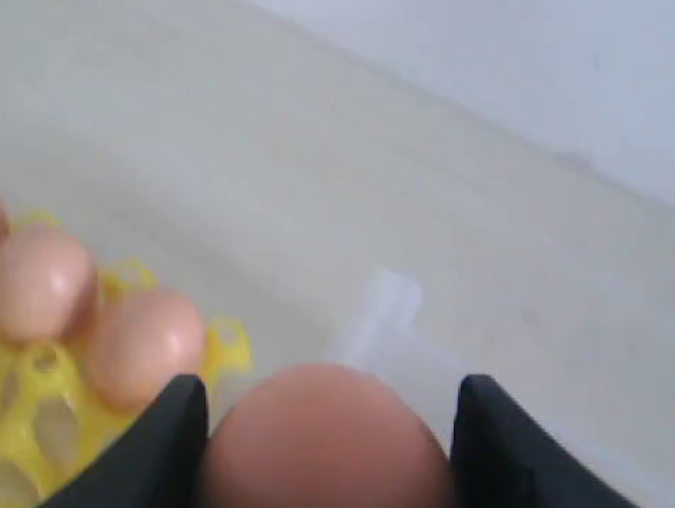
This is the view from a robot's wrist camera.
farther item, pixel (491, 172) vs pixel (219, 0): pixel (219, 0)
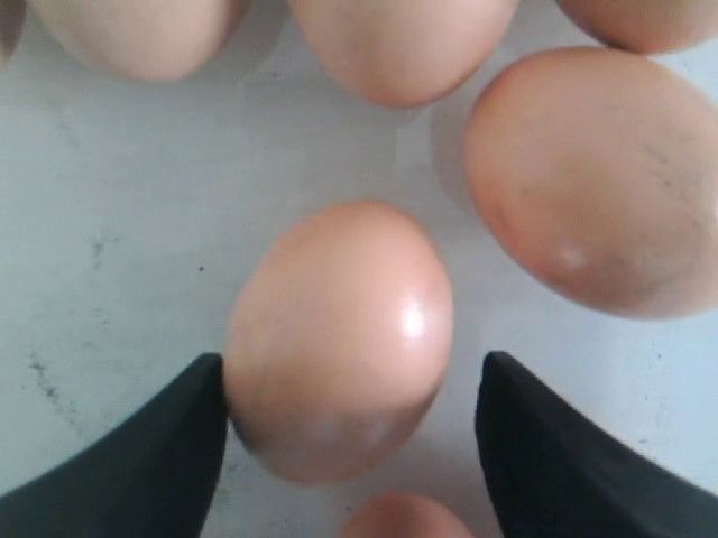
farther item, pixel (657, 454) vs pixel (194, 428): pixel (657, 454)
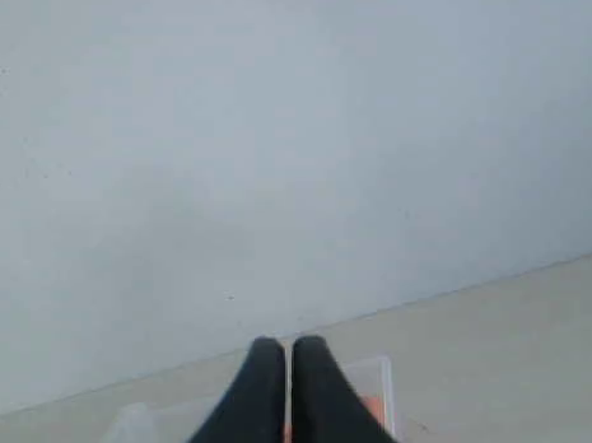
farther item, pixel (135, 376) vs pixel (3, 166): pixel (135, 376)
